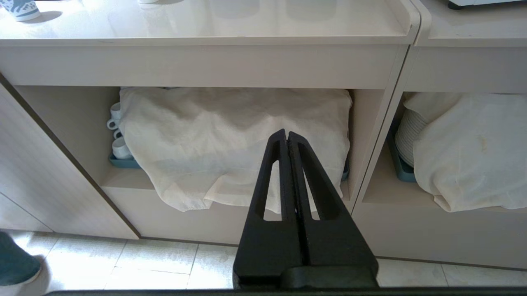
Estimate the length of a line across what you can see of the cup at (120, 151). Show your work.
Physical span ≈ 7.3 cm
Opposite edges: (115, 139), (124, 159)
Span in the image = sqrt((124 - 115)^2 + (159 - 139)^2) = 22 px
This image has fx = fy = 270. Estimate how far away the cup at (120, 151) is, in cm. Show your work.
Distance from the camera = focal length * physical span / span in the image = 270 * 7.3 / 22 = 89.6 cm
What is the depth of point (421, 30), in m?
0.416
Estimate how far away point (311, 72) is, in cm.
49.6
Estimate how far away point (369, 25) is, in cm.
46.3
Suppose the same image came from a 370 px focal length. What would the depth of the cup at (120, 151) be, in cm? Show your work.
Distance from the camera = focal length * physical span / span in the image = 370 * 7.3 / 22 = 122.8 cm
